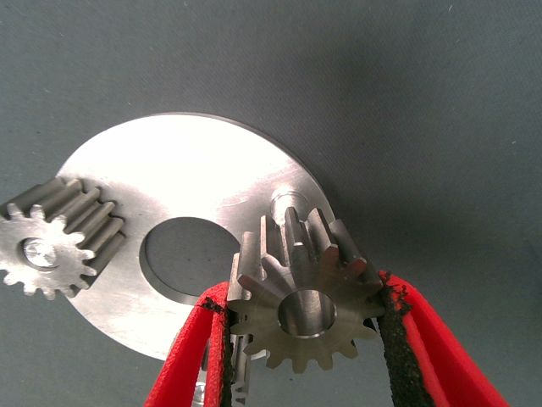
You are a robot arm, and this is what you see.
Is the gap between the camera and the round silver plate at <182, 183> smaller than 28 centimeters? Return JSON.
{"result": true}
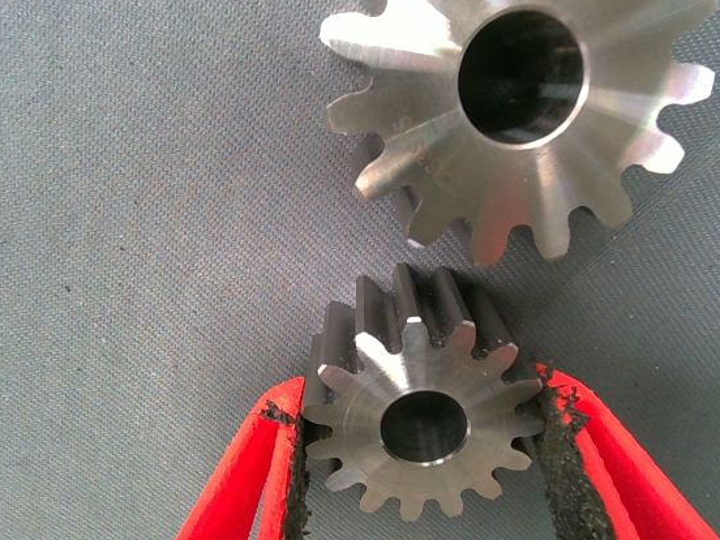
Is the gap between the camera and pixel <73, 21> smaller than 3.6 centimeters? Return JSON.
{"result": false}
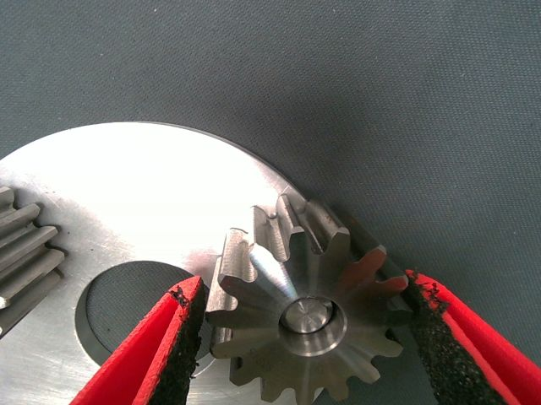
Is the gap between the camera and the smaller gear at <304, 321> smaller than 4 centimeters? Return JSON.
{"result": false}
